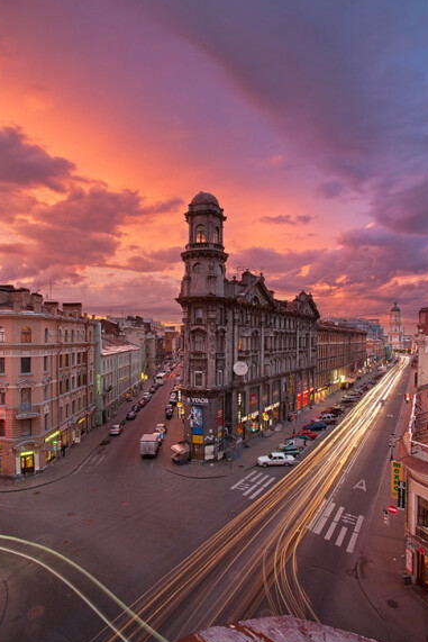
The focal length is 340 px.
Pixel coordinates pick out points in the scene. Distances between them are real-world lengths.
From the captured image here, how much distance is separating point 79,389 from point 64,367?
259 inches

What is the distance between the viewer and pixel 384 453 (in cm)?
4498

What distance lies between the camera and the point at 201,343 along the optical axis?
43.6 m

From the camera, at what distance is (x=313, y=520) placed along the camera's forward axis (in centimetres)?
2788

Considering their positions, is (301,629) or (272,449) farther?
(272,449)

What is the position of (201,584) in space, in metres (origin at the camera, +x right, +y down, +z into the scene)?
(-0.72, 15.36, 20.27)

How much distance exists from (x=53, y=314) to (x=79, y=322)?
7979 millimetres

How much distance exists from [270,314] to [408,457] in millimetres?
38311

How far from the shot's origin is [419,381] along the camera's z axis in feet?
154

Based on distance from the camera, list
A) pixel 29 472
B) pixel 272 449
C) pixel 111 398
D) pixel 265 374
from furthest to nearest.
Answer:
pixel 111 398, pixel 265 374, pixel 272 449, pixel 29 472

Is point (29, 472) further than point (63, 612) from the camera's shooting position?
Yes

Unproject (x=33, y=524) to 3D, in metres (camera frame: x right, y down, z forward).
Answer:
(-14.33, 16.14, 27.55)

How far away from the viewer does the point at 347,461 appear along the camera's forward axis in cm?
4191

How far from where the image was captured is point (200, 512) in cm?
2939

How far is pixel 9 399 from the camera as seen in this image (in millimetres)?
37044

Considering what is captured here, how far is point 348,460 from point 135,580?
99.5 feet

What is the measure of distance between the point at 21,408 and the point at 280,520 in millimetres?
28631

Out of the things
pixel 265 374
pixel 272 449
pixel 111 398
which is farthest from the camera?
pixel 111 398

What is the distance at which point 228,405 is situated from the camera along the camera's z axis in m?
47.5

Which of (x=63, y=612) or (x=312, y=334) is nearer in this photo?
(x=63, y=612)

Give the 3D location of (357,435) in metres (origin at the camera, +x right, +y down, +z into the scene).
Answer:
(22.28, 17.80, 53.45)

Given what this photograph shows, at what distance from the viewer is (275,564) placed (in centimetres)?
2205

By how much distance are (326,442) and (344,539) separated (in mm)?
25931
